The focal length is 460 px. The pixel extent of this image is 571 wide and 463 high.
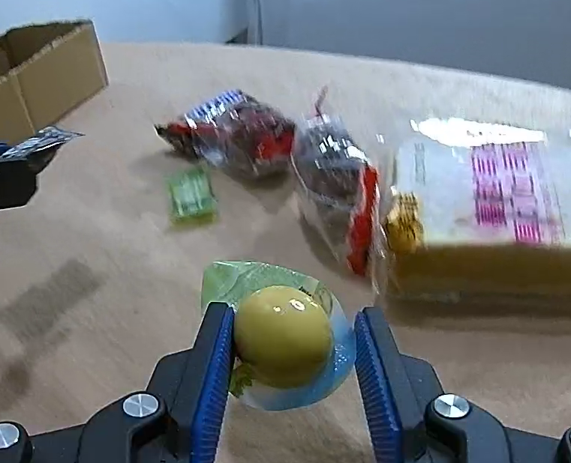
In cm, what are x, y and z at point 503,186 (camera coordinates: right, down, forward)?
(9.2, -1.8, 18.0)

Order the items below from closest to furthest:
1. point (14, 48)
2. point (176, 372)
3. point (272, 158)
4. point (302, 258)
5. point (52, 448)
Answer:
1. point (52, 448)
2. point (176, 372)
3. point (302, 258)
4. point (272, 158)
5. point (14, 48)

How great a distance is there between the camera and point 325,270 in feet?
0.67

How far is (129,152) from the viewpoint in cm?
29.8

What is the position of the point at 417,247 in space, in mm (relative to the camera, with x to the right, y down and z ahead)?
(49, 6, 168)

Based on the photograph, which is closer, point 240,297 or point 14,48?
point 240,297

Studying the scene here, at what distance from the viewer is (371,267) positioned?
7.63 inches

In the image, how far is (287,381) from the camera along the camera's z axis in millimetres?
113

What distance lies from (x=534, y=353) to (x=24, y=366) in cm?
21.2

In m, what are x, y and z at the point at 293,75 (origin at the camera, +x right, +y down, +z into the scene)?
(0.006, -0.126, 0.360)

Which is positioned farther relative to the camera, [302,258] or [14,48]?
[14,48]

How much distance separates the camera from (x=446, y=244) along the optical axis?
0.17 m

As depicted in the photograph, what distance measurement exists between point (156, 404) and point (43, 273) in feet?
0.57

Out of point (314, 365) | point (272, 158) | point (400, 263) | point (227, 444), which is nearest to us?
point (314, 365)

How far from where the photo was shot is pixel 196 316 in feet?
0.63

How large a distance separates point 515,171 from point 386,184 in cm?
5.9

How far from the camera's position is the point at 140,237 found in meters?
0.23

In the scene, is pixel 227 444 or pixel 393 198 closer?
pixel 227 444

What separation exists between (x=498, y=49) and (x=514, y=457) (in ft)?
2.49

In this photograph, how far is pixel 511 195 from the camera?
17.7 cm

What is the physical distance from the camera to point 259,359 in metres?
0.11

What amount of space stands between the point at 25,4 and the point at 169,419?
0.55 m

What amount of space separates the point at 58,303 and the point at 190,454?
6.34 inches
